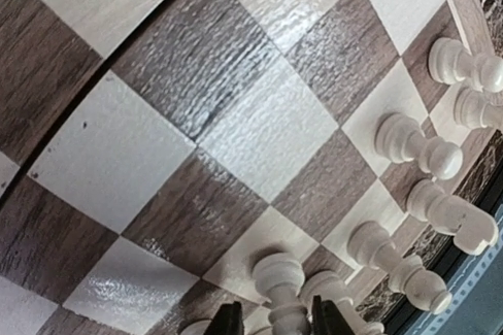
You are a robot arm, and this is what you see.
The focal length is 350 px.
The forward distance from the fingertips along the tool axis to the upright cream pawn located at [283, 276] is 1.0 centimetres.
